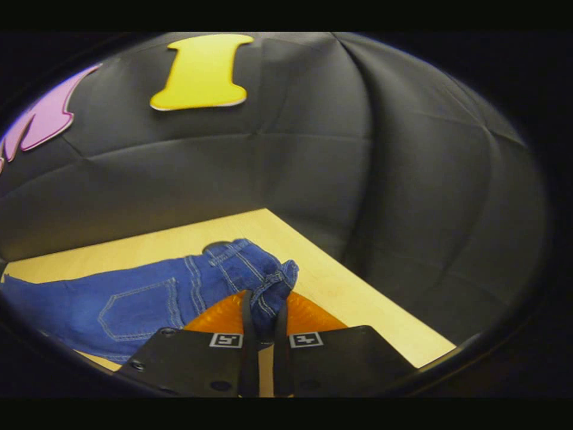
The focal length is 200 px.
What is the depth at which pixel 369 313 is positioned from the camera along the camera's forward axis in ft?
0.586

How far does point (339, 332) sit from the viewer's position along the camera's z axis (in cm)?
6.6

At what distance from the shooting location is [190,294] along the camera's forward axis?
0.539 feet

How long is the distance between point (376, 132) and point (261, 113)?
0.289 m

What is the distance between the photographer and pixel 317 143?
342 millimetres

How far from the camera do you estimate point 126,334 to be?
9.4 cm

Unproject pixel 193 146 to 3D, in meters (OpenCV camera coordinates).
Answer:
(-0.132, -0.115, 0.235)

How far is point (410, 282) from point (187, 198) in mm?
542

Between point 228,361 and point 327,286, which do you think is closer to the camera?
point 228,361

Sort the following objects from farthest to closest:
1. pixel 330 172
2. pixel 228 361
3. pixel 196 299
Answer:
pixel 330 172 → pixel 196 299 → pixel 228 361

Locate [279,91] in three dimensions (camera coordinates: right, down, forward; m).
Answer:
(-0.004, -0.227, 0.247)

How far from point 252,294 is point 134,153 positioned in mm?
257

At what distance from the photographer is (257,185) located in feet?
1.103

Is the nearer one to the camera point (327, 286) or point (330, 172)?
point (327, 286)

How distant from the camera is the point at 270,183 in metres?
0.347

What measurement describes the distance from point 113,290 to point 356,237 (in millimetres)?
530

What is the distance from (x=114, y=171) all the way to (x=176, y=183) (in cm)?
10.6

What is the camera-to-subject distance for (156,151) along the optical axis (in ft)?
0.683

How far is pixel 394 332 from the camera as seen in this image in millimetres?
151

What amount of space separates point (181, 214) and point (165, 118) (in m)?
0.183

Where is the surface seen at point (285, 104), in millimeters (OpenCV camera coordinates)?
(4, -207, 267)

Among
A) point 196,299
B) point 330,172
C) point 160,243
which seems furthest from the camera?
point 330,172
